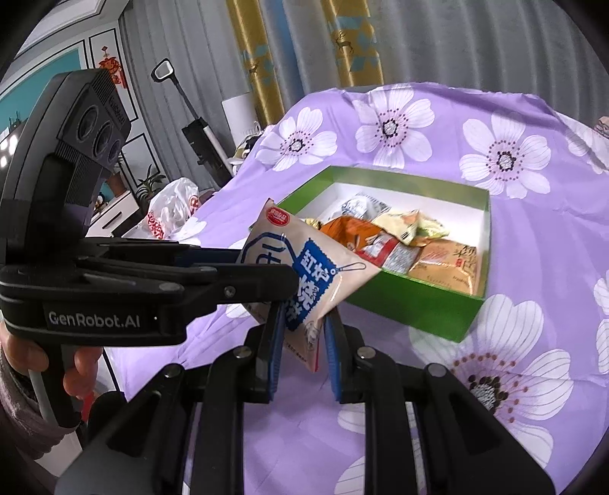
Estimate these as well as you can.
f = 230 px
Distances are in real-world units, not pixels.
how far point (183, 300) from point (389, 315) 20.6 centimetres.
Going by depth from the camera, is point (389, 315) the nearer one relative to point (297, 422)? (Y/N) N.
Give the depth of point (166, 243) relative to the camera. 13.0 centimetres.
Along the viewing direction, how far away is point (267, 369)? 7.0 centimetres.
Point (183, 300) closer than 20 centimetres to the lens? (Y/N) Y.
Is distance camera to point (112, 186) smaller than 400 centimetres? (Y/N) Y.
How much distance separates the camera from point (410, 336)? 20.1 centimetres.
